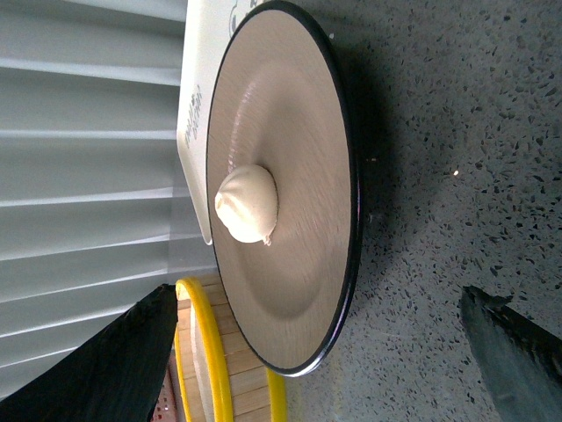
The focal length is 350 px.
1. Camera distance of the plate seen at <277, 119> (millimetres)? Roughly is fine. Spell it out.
two hundred forty-two millimetres
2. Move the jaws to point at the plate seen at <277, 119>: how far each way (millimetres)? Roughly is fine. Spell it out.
left: eleven millimetres; up: six millimetres
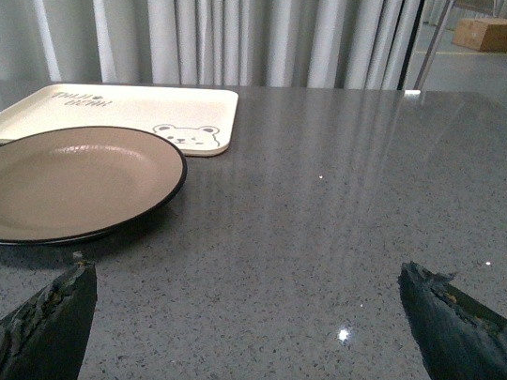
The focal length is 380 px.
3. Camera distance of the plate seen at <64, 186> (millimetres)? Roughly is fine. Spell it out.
three hundred eighty-seven millimetres
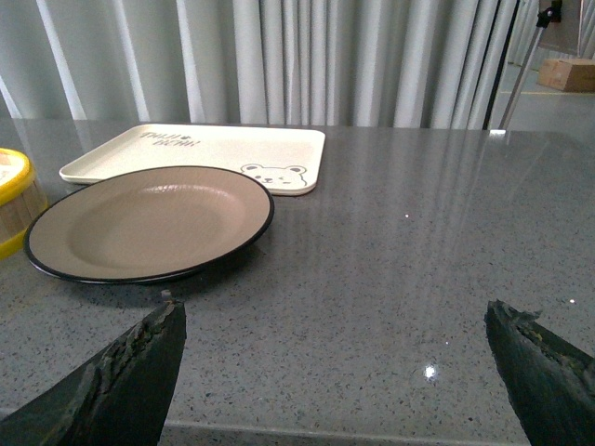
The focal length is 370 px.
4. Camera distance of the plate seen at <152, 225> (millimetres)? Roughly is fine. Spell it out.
three hundred eighty-seven millimetres
